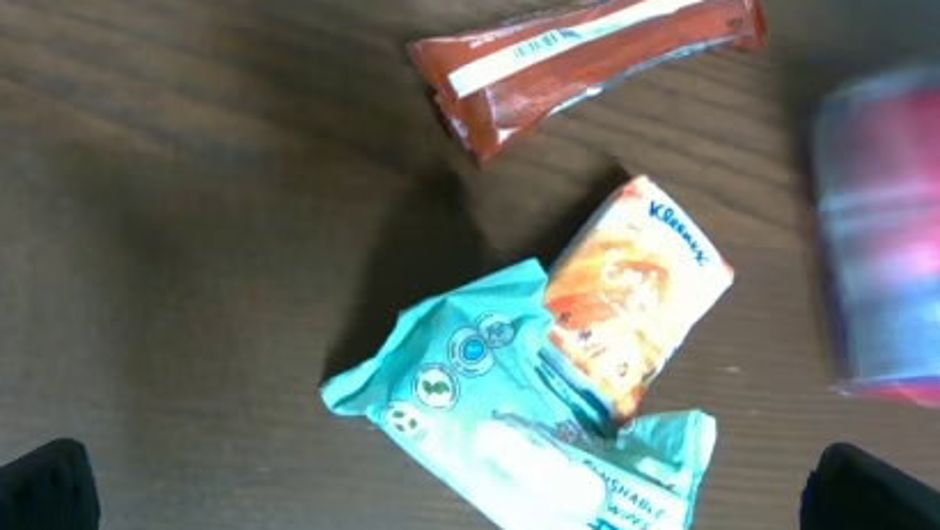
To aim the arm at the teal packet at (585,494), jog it 4.0cm right and 9.1cm down.
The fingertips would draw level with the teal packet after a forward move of 8.6cm.
